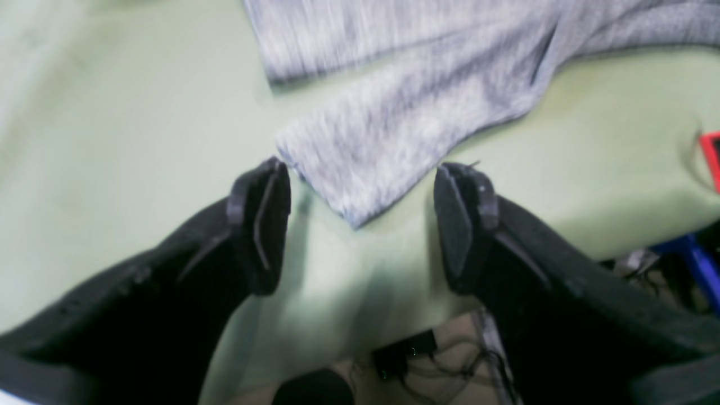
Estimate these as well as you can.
Measure the straight-line distance from the surface at column 30, row 170 to the surface at column 361, row 277.
18.7 cm
6.6 cm: is the surface at column 361, row 277 farther than that from the camera? Write 1 for yes and 0 for no.
1
Measure how far the surface at column 24, row 211 and the surface at column 246, row 55 are from each other.
14.2 cm
How far away does the surface at column 133, row 178 sit from the point where this was shot?
15.8 cm
how far away is the surface at column 303, row 165 from the camera in this shot
14.6 cm
I need the actual distance from the surface at column 303, row 165 to the surface at column 133, row 178, not the on-screen one.
9.2 cm
The surface at column 24, row 211 — depth?
15.6 cm
